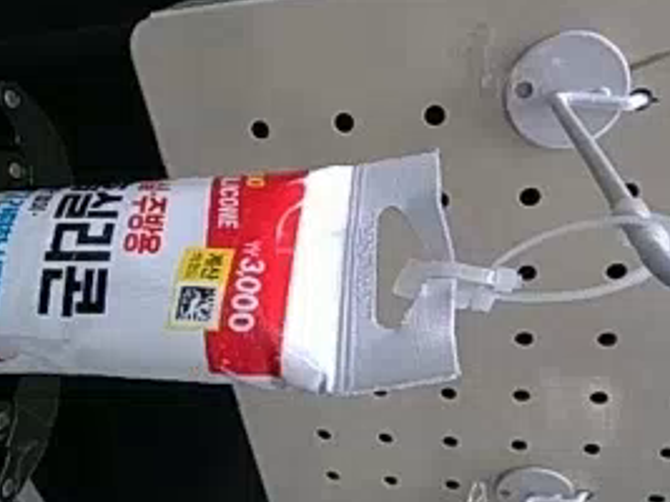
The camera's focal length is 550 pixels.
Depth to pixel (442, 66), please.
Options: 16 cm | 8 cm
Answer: 16 cm
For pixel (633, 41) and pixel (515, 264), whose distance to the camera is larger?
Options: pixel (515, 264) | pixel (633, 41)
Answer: pixel (515, 264)
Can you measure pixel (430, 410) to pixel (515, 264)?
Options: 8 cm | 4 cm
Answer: 8 cm
